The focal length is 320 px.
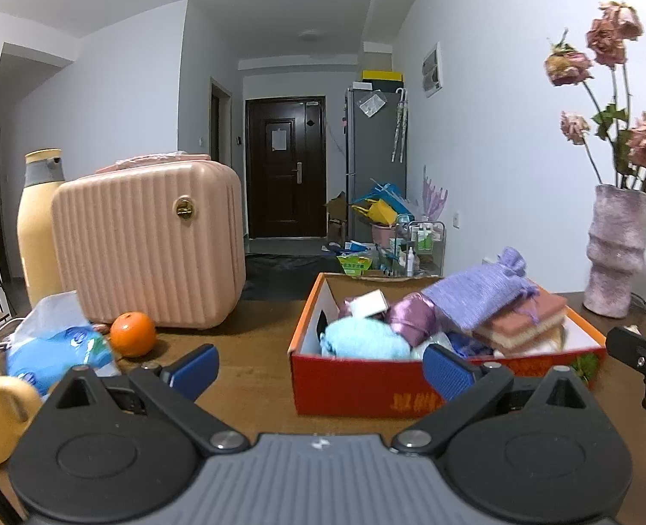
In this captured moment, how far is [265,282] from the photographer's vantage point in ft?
4.12

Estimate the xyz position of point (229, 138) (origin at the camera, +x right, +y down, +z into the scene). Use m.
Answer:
(-1.191, -1.587, 3.779)

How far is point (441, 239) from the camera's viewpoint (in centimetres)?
194.2

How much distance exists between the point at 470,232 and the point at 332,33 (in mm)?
3093

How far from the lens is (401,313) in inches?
12.94

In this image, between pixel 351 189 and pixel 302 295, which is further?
pixel 351 189

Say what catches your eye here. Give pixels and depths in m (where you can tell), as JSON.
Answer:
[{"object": "ribbed pink hard-shell case", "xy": [152, 243], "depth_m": 0.381}, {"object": "dark hallway door", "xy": [286, 166], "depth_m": 4.558}, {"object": "brown wooden tabletop", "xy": [255, 367], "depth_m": 0.356}, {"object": "textured lilac ceramic vase", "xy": [614, 255]}, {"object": "open red-and-orange cardboard box", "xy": [409, 393], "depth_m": 0.252}]

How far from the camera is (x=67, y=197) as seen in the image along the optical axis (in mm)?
354

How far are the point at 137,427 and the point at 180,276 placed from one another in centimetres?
37.1

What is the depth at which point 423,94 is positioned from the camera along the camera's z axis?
2168 mm

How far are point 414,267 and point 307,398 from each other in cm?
186.9

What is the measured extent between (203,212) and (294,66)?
4513mm

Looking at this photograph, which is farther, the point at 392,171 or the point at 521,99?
the point at 392,171

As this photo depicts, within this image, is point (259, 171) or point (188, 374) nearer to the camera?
point (188, 374)

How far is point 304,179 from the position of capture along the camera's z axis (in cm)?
461.7

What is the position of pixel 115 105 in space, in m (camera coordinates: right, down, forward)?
(-1.869, -1.426, 2.184)

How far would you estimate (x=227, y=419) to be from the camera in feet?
0.88

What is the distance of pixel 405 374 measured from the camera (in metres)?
0.25
